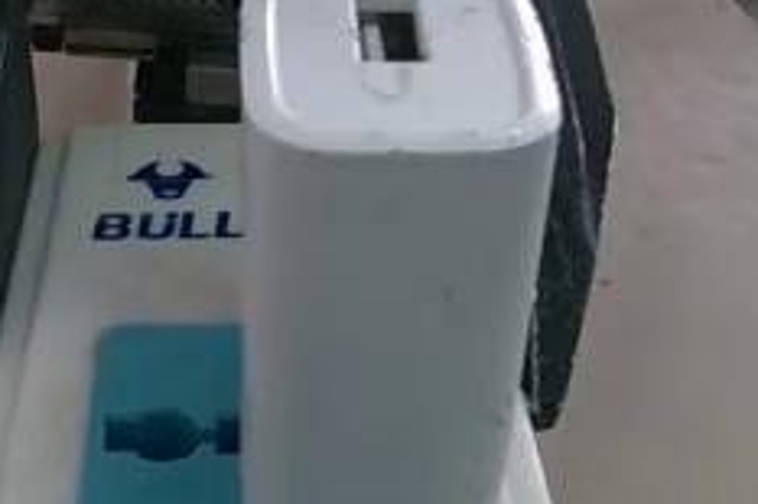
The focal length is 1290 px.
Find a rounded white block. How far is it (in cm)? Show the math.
Position in the image: (398, 73)
Opposite edges: (248, 255), (538, 255)
Size in the image = 538 - 248 = 290 px
True size ≈ 2.3 cm
Depth = focal length × true size / size in the image = 1290 × 2.3 / 290 = 10.2 cm
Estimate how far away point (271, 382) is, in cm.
11.0
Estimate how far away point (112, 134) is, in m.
0.174
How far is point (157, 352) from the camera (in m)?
0.140
